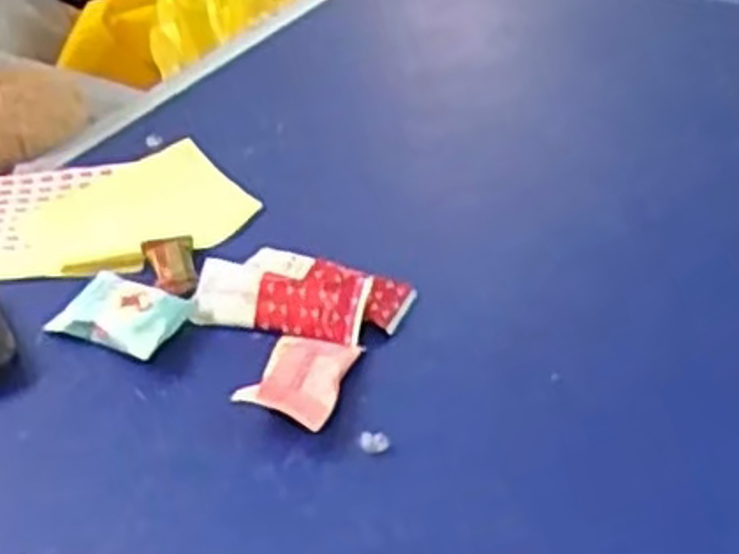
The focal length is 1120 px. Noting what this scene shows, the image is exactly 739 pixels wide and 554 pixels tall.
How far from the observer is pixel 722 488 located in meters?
0.472

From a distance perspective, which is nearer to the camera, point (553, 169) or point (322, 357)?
point (322, 357)

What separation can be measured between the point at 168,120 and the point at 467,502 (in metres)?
0.357

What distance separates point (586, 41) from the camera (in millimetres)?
804

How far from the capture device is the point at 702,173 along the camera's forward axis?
67.1 cm

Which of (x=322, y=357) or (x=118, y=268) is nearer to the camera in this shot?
(x=322, y=357)

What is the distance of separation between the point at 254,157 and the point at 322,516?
30.1cm

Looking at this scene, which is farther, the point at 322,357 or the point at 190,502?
the point at 322,357

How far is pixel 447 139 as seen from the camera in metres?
0.710

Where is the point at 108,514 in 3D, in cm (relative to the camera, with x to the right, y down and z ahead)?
(-11.0, 10.0, 47.6)

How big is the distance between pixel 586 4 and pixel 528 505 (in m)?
0.487

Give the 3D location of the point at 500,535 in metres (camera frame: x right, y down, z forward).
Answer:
(0.054, 0.106, 0.463)

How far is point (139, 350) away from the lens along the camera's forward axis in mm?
553

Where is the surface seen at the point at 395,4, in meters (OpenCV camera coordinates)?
(0.020, -0.212, 0.863)

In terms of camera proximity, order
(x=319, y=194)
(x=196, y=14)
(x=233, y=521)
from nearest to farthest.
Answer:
(x=233, y=521) < (x=319, y=194) < (x=196, y=14)

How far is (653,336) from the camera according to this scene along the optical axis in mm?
550

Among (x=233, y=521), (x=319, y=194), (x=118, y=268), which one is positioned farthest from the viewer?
(x=319, y=194)

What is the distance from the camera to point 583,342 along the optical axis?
1.817 feet

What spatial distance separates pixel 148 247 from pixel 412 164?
0.574 feet

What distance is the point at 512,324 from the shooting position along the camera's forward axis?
1.863ft

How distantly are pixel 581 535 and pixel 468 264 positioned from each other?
186mm

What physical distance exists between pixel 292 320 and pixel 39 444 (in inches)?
5.28

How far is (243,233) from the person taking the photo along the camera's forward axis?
0.627 m
